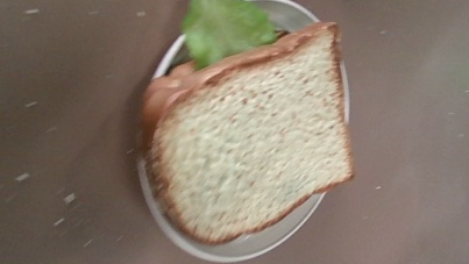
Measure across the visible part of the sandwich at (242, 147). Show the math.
True size ≈ 15.0 cm
Endpoints: (201, 242), (293, 32)
Apparent size = √((293 − 201)² + (242 − 32)²) = 229 px
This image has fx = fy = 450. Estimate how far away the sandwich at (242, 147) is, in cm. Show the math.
Depth = focal length × true size ÷ apparent size = 450 × 15.0 ÷ 229 = 29.5 cm
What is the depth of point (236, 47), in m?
0.301
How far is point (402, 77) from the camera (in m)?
0.483
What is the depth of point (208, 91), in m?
0.265
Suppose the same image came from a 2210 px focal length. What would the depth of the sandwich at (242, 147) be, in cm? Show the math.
Depth = focal length × true size ÷ apparent size = 2210 × 15.0 ÷ 229 = 144.8 cm
